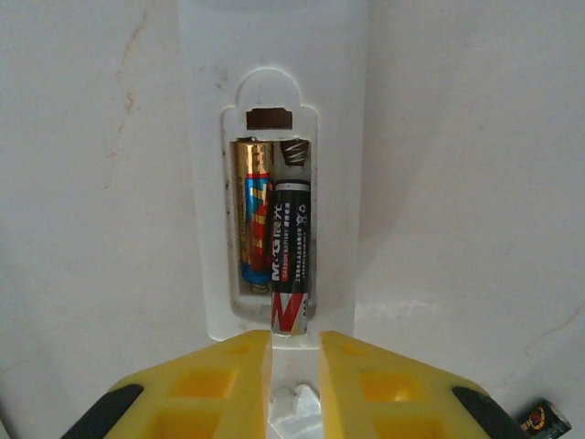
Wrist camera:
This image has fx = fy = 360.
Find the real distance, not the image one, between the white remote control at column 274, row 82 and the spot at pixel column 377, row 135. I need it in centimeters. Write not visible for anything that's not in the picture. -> Approx. 3.7 cm.
